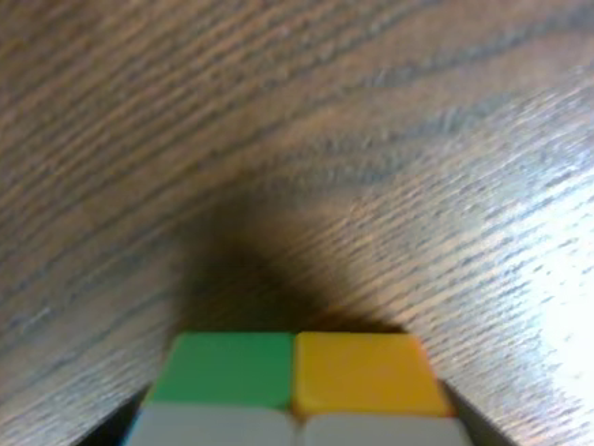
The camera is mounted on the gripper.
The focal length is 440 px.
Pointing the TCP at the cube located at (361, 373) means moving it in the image up.
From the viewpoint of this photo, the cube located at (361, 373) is 8 centimeters away.
